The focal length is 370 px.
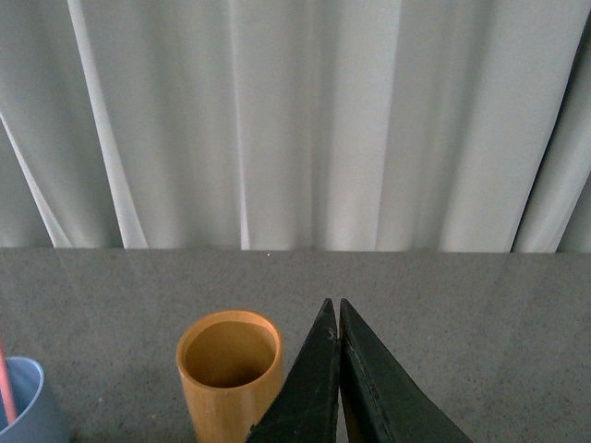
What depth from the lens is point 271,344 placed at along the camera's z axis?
29.2 cm

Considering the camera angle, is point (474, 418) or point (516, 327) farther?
point (516, 327)

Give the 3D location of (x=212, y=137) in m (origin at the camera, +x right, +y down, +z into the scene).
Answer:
(-0.123, -0.132, 0.541)

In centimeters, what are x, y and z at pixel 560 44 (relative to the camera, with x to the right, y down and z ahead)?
(31.5, -21.7, 43.4)

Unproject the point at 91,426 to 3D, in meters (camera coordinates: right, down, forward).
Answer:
(-0.200, 0.197, 0.357)

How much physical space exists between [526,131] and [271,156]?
34.9 centimetres

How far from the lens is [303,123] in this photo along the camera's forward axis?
1.680ft

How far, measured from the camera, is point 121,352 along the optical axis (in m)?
0.434

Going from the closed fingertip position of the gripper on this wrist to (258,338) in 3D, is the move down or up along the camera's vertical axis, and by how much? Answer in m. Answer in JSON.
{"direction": "down", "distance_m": 0.071}

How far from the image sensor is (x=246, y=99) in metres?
0.471

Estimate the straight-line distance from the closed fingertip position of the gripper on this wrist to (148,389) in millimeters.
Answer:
369

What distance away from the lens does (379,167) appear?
0.516 metres

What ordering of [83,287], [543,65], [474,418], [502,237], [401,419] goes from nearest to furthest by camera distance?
[401,419]
[474,418]
[543,65]
[83,287]
[502,237]

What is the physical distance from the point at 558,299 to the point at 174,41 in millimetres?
624

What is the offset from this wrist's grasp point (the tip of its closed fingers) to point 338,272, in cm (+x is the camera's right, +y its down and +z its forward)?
(5.6, 4.8, 45.7)

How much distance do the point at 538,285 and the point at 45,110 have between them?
2.436ft

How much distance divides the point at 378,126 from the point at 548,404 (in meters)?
0.368

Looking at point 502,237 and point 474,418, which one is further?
point 502,237

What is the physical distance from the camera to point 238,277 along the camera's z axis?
0.551 metres

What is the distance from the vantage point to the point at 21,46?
458 mm

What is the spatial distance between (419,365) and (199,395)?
269 mm

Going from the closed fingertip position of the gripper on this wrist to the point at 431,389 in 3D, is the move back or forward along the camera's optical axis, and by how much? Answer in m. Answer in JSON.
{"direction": "forward", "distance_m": 0.291}

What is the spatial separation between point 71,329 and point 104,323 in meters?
0.040

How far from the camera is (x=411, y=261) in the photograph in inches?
22.84

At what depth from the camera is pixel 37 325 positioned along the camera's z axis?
1.553 feet

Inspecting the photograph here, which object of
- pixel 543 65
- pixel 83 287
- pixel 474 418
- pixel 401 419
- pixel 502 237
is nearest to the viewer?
pixel 401 419

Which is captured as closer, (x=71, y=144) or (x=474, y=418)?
(x=474, y=418)
